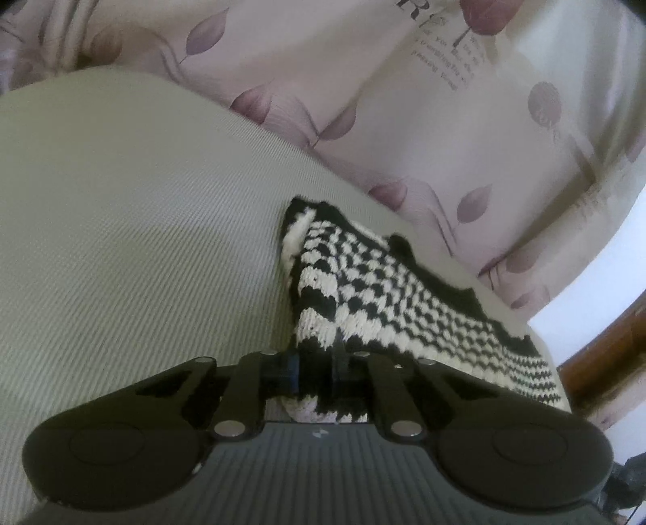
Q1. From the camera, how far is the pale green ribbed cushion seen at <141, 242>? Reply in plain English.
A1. 17.0 cm from the camera.

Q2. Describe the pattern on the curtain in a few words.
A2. purplish-pink leaves on stems

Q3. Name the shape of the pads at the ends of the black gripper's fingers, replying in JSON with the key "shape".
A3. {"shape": "rounded"}

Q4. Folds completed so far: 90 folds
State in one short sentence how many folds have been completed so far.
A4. 90 folds have been completed so far.

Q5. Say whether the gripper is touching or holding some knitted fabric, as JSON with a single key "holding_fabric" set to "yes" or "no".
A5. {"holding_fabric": "yes"}

